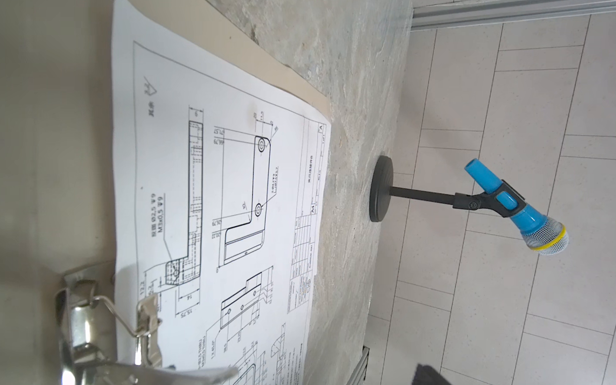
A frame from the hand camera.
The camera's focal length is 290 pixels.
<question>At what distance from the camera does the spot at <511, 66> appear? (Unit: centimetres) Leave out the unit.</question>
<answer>61.8</answer>
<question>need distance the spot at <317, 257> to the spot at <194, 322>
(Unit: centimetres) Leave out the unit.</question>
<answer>17.2</answer>
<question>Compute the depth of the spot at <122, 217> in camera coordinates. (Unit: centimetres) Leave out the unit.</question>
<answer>10.9</answer>
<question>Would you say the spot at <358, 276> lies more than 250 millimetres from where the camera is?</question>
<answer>Yes.</answer>
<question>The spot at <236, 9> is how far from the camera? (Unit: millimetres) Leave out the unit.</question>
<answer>156</answer>
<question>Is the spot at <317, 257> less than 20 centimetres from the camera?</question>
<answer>No.</answer>
